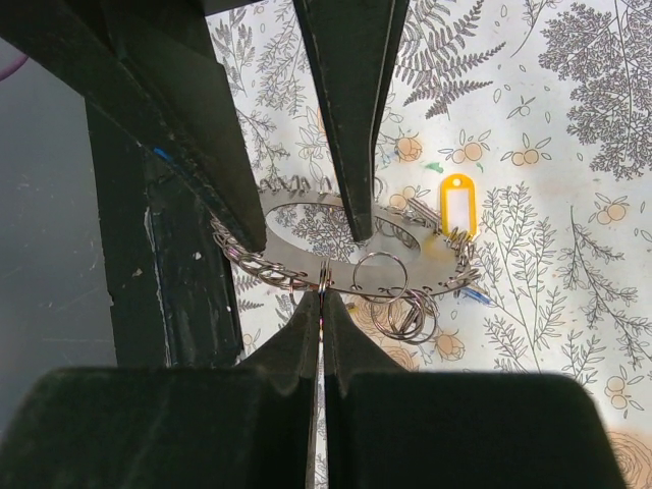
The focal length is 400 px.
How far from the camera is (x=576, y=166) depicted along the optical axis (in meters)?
0.254

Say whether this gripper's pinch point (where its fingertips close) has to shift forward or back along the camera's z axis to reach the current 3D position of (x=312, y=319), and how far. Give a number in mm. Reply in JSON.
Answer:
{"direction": "back", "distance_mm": 39}

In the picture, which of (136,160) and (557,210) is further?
(136,160)

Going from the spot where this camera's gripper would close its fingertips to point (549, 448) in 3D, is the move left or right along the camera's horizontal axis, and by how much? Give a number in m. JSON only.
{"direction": "right", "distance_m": 0.018}

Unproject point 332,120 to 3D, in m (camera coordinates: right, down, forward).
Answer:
(0.001, -0.030, 0.092)

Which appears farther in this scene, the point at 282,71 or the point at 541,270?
the point at 282,71

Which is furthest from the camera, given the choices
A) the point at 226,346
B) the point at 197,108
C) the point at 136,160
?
the point at 136,160

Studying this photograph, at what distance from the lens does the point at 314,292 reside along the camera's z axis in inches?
5.48

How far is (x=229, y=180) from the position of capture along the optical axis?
0.115 meters

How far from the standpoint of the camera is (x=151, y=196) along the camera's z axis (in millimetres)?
349

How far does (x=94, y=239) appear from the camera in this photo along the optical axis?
365 millimetres

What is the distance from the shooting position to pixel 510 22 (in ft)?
0.890

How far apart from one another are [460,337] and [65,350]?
348 mm

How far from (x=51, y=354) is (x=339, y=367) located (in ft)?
1.314

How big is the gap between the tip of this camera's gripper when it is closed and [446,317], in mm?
150

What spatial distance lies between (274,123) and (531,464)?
0.317m

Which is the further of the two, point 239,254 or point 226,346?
point 226,346

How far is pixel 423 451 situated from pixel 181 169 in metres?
0.094

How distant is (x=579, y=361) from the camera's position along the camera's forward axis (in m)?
0.246

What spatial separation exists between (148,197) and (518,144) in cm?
29.8

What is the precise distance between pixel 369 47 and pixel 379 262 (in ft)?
0.696

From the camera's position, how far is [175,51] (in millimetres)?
96

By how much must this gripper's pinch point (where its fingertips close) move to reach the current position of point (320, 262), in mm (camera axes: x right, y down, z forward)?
(-1, -13, 29)

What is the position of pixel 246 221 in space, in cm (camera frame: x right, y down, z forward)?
(-2.5, -0.8, 12.3)

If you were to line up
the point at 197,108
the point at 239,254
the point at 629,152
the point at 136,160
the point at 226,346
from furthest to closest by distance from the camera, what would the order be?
the point at 136,160, the point at 226,346, the point at 629,152, the point at 239,254, the point at 197,108

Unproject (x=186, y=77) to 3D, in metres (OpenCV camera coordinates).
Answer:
(-0.035, -0.043, 0.100)

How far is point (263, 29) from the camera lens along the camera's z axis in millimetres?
327
